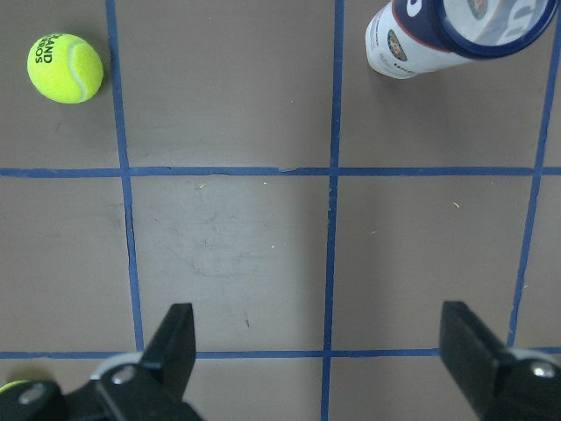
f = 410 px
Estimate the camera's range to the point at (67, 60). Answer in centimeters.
38.2 cm
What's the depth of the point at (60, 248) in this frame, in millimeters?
489 mm
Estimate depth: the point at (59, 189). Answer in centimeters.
47.2 cm
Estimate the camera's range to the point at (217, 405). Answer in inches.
21.6 in
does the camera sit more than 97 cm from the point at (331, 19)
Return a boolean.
false
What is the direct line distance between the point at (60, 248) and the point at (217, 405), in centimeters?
28.6 cm
